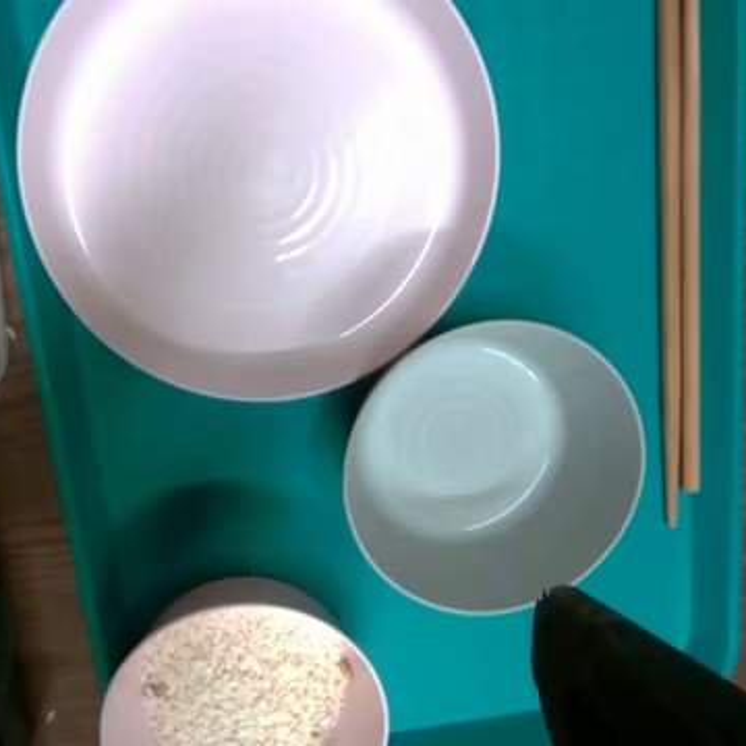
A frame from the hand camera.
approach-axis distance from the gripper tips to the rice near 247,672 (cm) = 15.1
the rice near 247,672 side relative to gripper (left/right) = left
